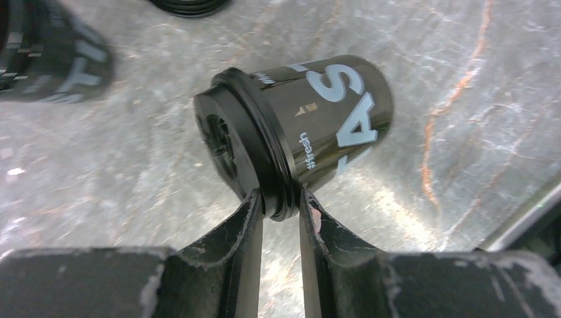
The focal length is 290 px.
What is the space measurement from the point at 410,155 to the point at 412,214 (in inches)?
2.06

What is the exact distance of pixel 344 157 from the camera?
151mm

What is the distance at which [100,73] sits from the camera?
0.217m

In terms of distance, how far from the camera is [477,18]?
0.795 feet

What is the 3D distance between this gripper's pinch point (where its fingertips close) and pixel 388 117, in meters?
0.078

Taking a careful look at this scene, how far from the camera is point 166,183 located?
248mm

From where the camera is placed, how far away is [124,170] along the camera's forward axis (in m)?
0.247

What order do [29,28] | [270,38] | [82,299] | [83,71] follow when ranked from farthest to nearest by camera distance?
[270,38] → [83,71] → [29,28] → [82,299]

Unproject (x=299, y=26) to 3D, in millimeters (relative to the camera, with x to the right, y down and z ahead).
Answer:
(12, -112, 241)

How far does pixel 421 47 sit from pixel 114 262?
27.3cm

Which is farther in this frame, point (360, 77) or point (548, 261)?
point (548, 261)

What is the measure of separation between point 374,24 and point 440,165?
0.440 ft

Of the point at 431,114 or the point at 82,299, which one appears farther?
the point at 431,114

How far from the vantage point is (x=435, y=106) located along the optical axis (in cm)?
24.6

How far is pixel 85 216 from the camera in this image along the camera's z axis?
0.250 m

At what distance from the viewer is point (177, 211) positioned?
0.820 ft

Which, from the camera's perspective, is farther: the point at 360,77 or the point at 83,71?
the point at 83,71

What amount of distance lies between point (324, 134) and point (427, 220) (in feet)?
0.557

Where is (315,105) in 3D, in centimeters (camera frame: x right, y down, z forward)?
(1.5, -2.6, 13.7)

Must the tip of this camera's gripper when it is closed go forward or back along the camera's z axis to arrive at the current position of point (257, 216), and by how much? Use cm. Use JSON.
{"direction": "back", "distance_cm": 4.4}

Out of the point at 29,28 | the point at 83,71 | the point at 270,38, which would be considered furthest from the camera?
the point at 270,38

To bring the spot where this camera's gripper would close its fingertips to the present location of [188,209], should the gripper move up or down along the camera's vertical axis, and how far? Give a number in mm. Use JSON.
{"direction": "down", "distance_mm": 25}

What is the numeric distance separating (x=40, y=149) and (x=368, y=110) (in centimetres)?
27.4

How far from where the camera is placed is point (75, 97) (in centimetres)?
21.3

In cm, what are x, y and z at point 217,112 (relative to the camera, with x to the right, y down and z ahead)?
(-3.2, -2.2, 13.5)

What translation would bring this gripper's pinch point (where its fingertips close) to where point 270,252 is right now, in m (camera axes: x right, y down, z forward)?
(-0.011, 0.063, 0.104)

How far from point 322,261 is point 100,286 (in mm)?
44
